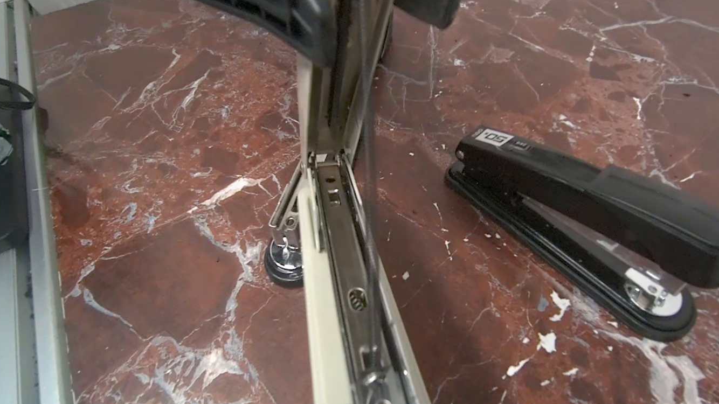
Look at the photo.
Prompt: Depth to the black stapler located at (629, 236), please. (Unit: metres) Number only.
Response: 0.176

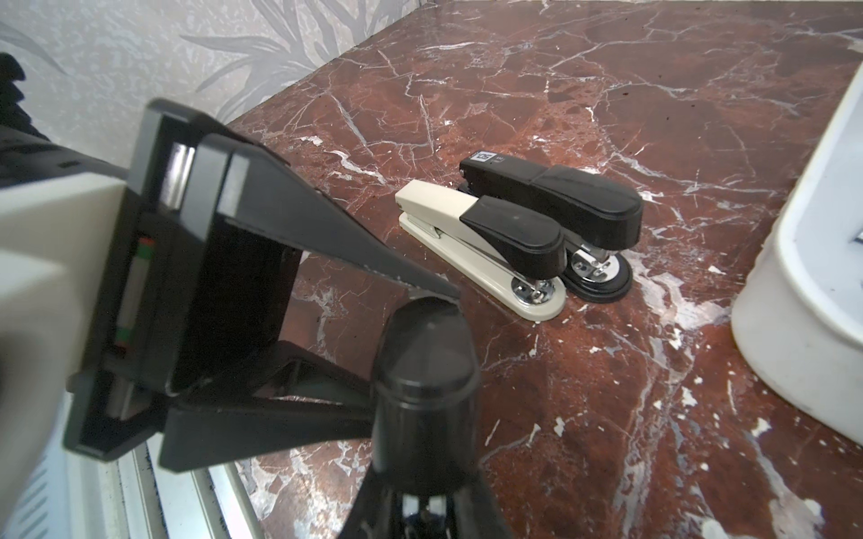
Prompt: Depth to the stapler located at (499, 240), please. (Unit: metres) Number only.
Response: 0.175

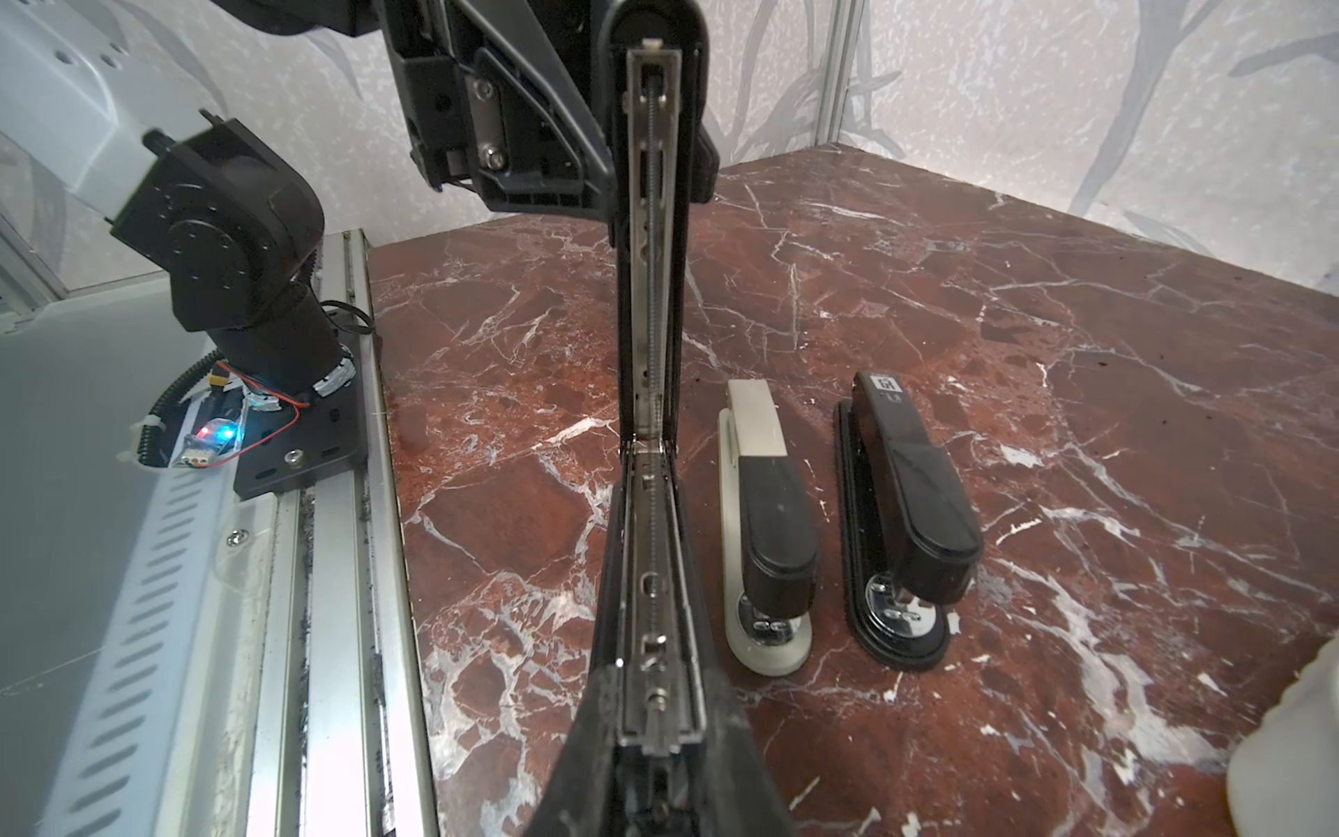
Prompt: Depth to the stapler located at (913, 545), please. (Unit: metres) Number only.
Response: 0.176

